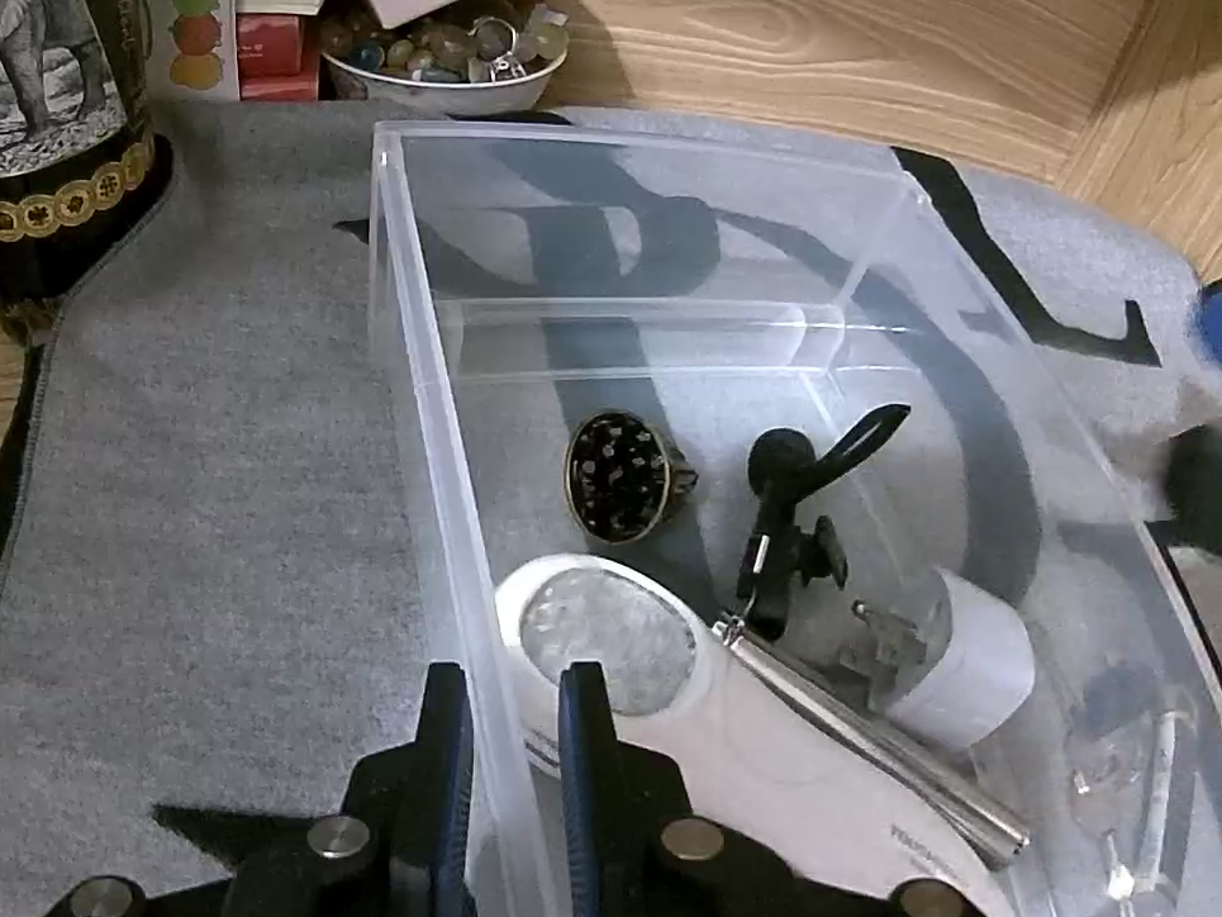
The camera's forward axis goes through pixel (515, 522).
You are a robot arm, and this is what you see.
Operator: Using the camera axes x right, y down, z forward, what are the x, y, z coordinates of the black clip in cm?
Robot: [6.9, 0.5, 19.4]
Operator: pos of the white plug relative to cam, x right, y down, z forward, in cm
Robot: [10.2, 3.7, 15.6]
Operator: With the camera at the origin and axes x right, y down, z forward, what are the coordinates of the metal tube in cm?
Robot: [7.8, 5.6, 15.2]
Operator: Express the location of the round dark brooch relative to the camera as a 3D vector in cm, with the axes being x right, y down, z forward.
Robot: [2.5, -0.4, 19.5]
